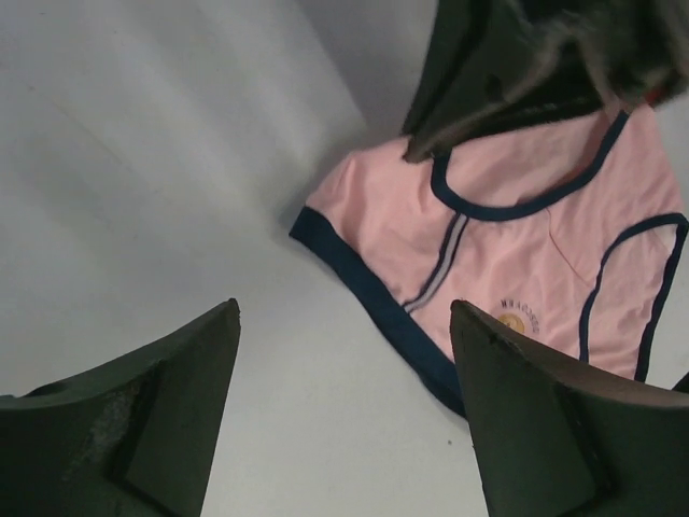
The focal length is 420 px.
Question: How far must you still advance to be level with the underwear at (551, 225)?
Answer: Around 10.1 cm to go.

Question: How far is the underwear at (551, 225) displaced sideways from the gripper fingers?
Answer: About 12.9 cm right, I think.

